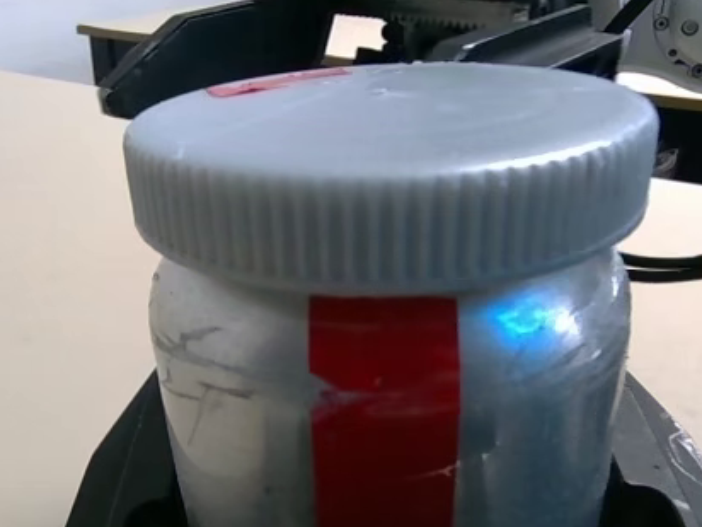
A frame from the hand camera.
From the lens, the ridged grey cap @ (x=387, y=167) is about 5.8 cm away.
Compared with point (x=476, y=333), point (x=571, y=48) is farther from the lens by 9.6 cm.
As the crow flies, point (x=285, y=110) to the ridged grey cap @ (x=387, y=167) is 2.5 cm.
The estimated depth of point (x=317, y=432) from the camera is 6.4 cm.
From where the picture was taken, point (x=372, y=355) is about 6.2 cm away.
